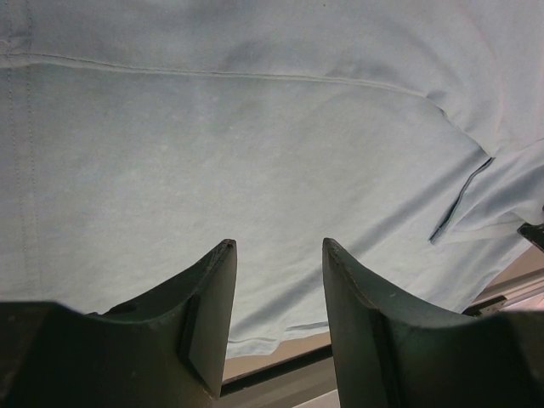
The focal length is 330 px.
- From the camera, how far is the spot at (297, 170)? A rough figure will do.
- 9 in
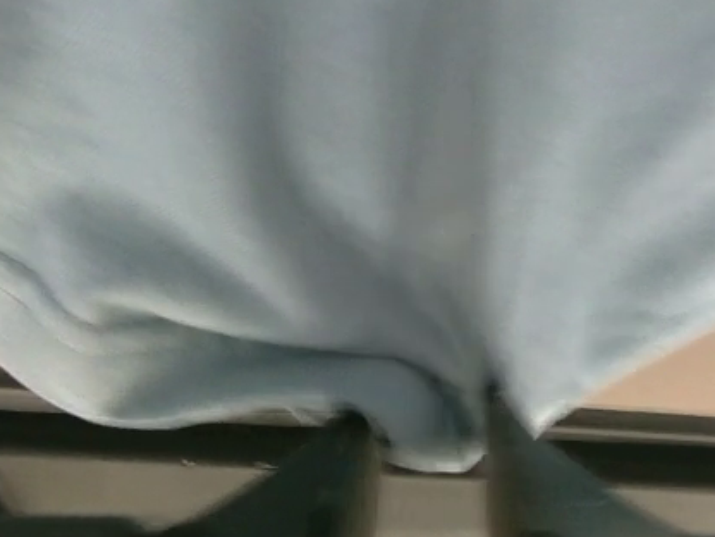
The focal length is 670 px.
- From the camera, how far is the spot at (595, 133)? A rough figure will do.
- 4 in
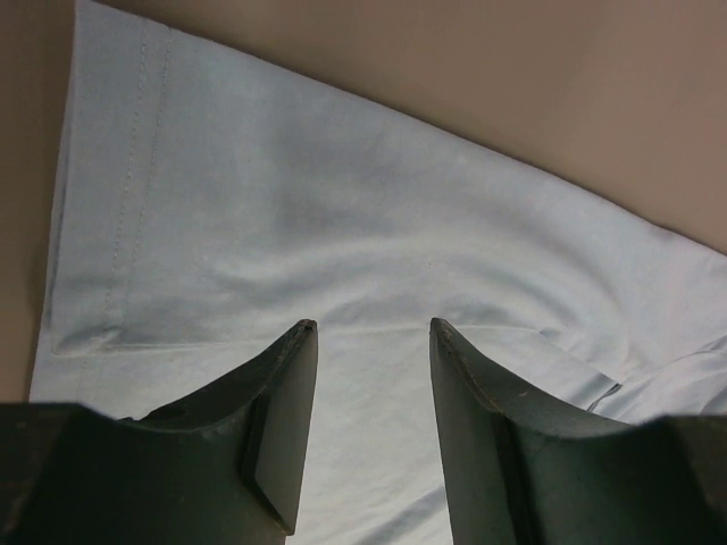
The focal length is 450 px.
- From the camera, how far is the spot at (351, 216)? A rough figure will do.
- 7 in
